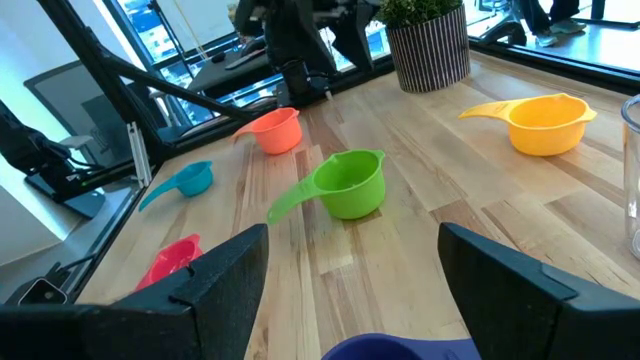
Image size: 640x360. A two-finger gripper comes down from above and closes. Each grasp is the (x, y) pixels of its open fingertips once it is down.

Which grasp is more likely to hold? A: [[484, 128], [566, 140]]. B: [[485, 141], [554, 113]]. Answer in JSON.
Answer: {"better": "B", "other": "too_narrow"}

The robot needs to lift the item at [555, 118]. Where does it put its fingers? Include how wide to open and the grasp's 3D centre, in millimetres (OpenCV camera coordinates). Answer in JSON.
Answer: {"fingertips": [[516, 156], [593, 125]], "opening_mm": 86, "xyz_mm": [239, -41, 335]}

